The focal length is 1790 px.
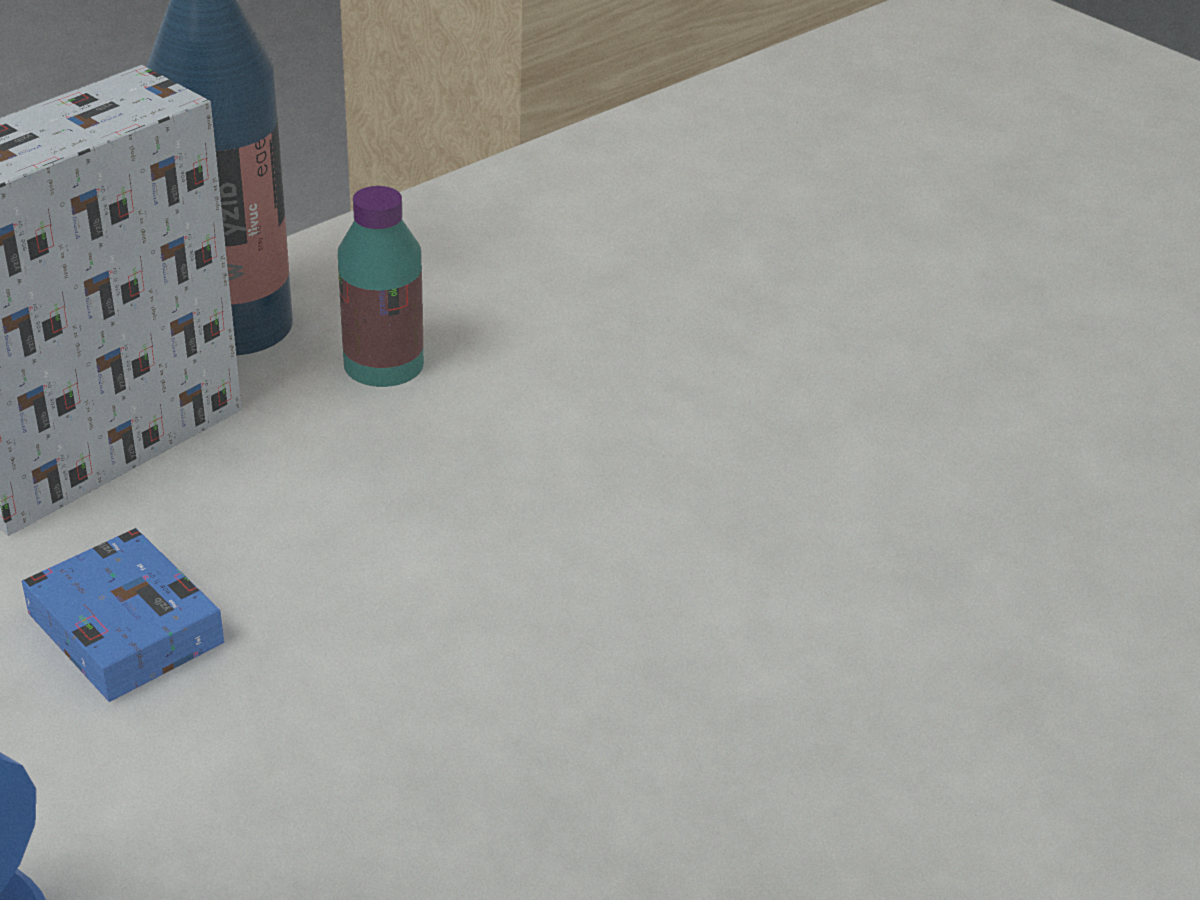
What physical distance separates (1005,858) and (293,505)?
0.451 m

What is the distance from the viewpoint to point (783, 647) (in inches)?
38.40

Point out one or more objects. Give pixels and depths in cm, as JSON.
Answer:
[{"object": "bottle", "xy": [380, 292], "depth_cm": 110.4}]

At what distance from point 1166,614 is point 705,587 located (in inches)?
10.25

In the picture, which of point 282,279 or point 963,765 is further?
point 282,279

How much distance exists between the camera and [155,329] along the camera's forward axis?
103.5 centimetres

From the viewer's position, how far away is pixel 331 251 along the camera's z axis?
127.3 centimetres

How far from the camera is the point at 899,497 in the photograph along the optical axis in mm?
1082

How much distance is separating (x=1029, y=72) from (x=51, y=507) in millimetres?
932

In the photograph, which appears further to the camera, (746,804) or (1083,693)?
(1083,693)

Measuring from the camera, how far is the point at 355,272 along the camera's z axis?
109.9 centimetres

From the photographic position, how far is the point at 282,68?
2915 mm

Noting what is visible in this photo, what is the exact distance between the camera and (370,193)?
109.6cm

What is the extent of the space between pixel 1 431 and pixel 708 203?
1.897 ft

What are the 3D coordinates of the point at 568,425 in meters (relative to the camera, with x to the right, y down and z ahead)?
(-0.020, -0.015, 1.124)

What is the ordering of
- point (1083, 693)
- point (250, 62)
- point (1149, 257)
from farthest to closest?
point (1149, 257) → point (250, 62) → point (1083, 693)

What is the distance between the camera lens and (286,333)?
3.896ft

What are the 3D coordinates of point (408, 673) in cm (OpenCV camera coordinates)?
(-10.1, 11.8, 94.8)
